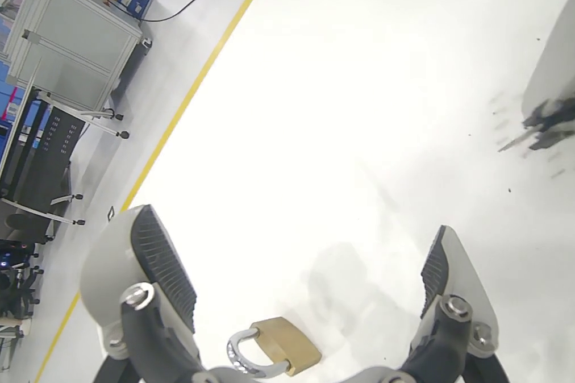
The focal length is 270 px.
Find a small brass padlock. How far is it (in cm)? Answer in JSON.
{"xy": [291, 353], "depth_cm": 17.7}
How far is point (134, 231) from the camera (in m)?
0.087
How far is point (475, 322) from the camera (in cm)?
8.1
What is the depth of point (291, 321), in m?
0.209
